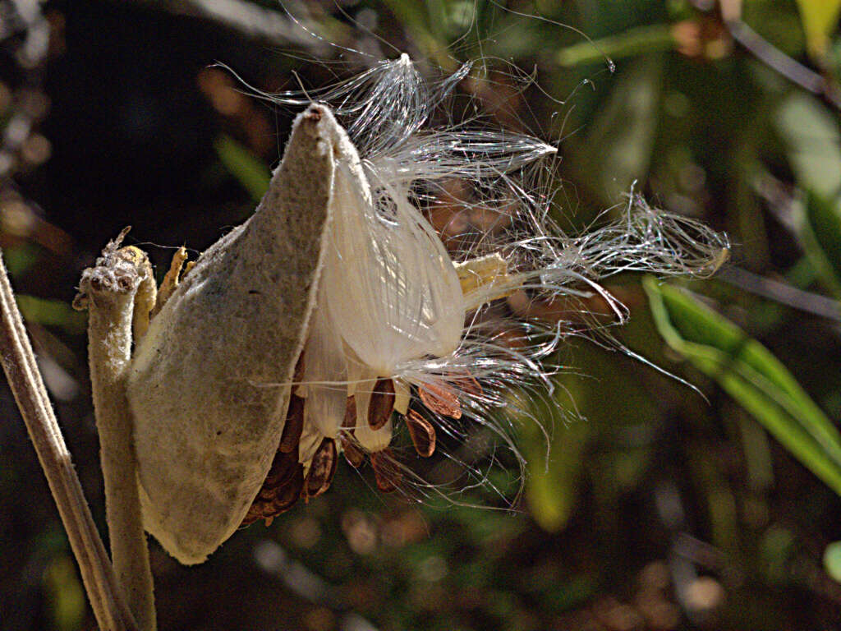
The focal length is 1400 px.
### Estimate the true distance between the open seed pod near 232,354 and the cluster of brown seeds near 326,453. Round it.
Approximately 3 cm.

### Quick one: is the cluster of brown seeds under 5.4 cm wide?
yep

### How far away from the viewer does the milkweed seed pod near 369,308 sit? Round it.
That's 22 cm.

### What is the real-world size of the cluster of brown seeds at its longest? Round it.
I'd guess 4 cm.

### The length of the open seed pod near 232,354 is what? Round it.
Maybe 7 cm.

